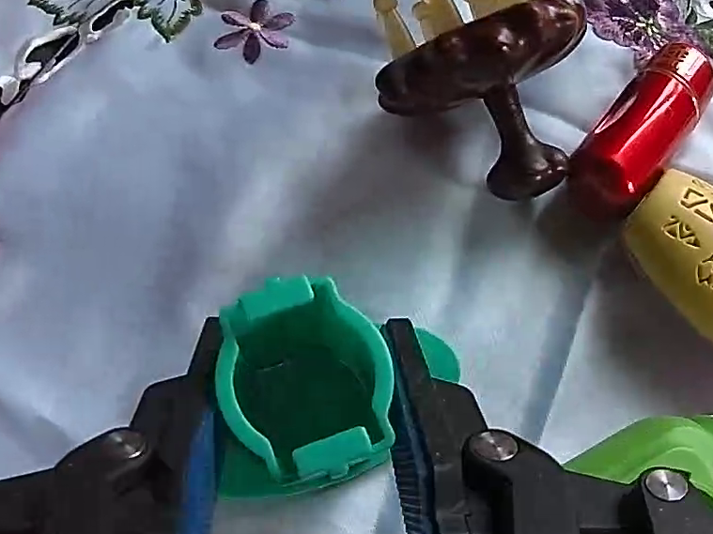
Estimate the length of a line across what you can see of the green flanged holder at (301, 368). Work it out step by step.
Physical span ≈ 2.9 cm
Edge pixels: (215, 389), (392, 382)
Span in the image = sqrt((392 - 215)^2 + (389 - 382)^2) = 177 px
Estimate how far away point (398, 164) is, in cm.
17.1
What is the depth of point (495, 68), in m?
0.128
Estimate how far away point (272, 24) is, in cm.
20.3
